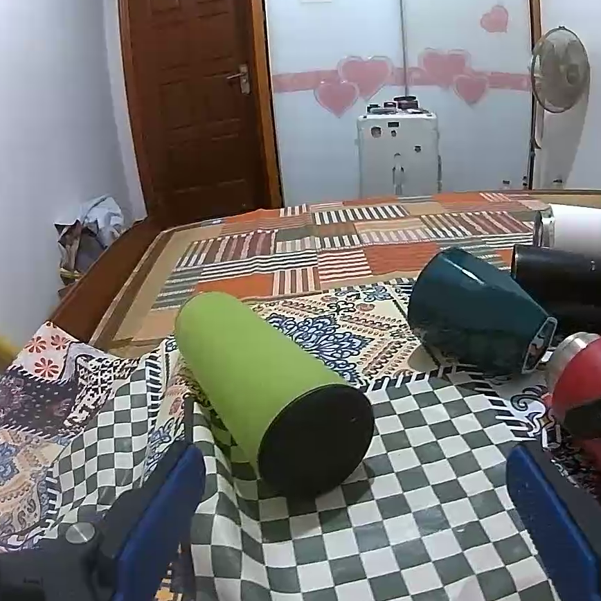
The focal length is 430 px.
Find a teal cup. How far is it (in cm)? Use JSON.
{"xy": [469, 311], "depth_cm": 26.1}
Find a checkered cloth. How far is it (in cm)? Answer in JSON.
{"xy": [408, 579], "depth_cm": 15.8}
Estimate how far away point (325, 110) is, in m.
1.929
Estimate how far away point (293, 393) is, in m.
0.180
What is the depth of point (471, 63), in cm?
187.3
